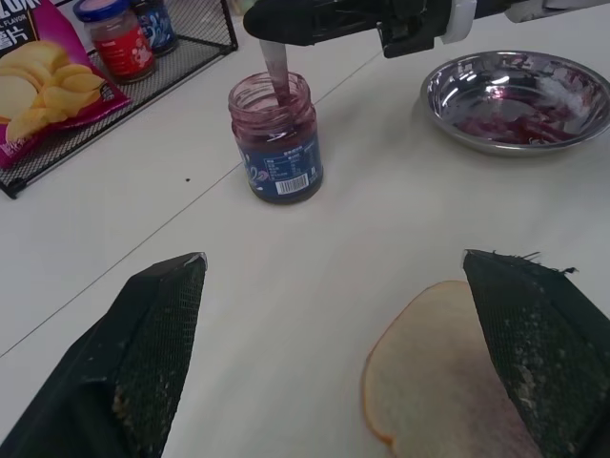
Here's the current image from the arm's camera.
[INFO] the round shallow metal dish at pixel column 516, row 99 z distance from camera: 31.9 cm
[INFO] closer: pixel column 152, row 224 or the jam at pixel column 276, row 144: the jam at pixel column 276, row 144
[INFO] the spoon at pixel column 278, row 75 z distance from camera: 24.0 cm
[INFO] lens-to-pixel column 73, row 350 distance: 6.1 cm
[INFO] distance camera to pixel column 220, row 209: 29.5 cm
